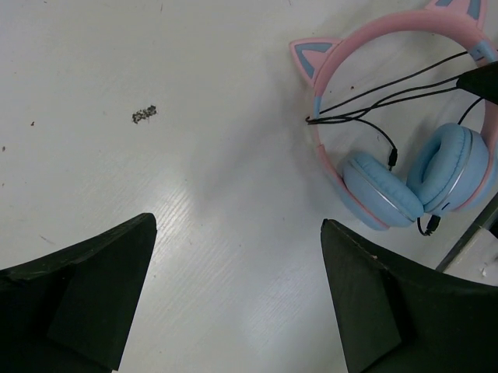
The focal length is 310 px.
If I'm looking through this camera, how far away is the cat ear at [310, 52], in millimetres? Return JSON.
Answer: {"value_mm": 331}
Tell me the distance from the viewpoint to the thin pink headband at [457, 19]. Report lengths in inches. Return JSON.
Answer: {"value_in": 10.5}
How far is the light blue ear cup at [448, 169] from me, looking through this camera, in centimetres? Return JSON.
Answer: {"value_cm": 28.1}
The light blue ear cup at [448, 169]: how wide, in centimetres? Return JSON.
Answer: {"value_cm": 8.4}
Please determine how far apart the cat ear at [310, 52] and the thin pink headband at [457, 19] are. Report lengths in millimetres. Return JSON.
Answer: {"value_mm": 133}
